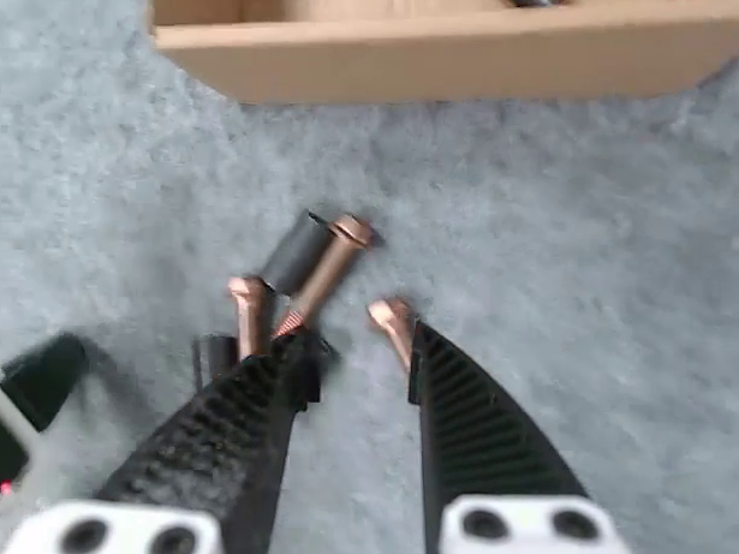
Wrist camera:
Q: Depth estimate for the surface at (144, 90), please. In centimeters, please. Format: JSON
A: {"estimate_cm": 23.7}
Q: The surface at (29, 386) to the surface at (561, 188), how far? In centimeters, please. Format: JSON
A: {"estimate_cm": 21.5}
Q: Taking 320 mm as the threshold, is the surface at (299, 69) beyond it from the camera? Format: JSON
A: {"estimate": false}
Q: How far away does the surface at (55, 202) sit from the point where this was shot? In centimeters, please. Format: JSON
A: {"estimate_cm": 24.9}
